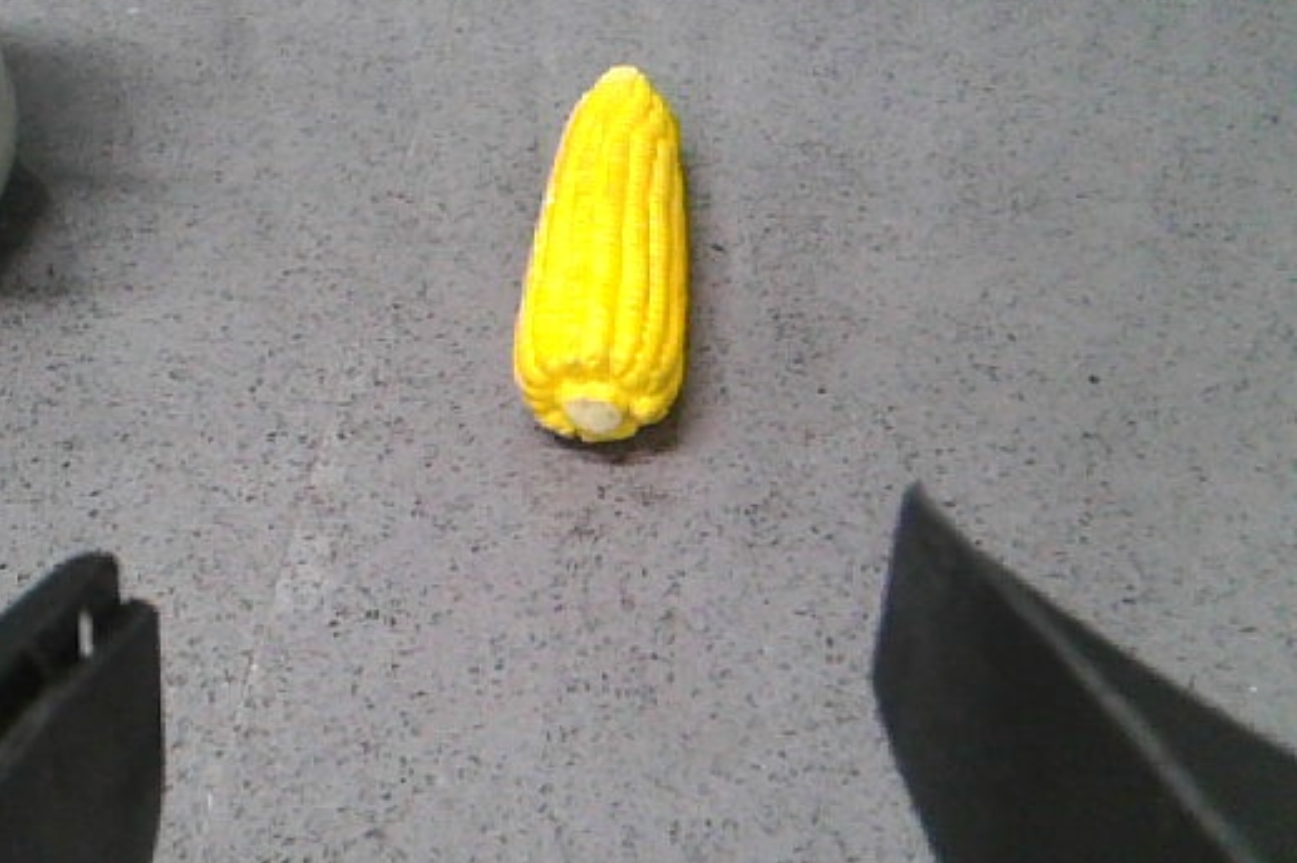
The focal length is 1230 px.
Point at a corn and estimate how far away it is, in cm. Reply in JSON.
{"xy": [605, 257], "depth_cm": 37.5}
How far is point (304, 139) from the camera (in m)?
0.510
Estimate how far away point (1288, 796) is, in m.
0.071
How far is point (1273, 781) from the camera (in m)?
0.073
